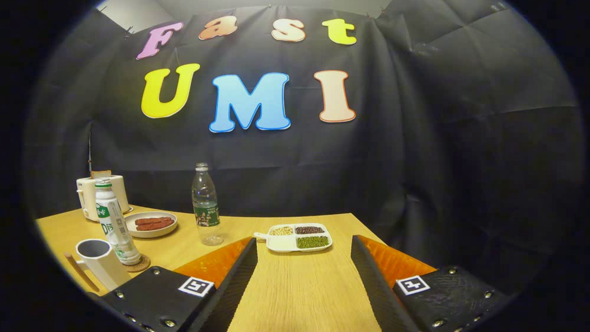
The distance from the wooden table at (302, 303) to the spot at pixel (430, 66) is 88.7 cm.
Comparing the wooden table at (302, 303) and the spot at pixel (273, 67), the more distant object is the spot at pixel (273, 67).
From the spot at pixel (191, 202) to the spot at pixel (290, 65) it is 80.3 cm.
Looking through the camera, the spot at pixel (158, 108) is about 69.7 cm away.
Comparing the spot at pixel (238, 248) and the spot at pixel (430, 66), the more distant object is the spot at pixel (430, 66).
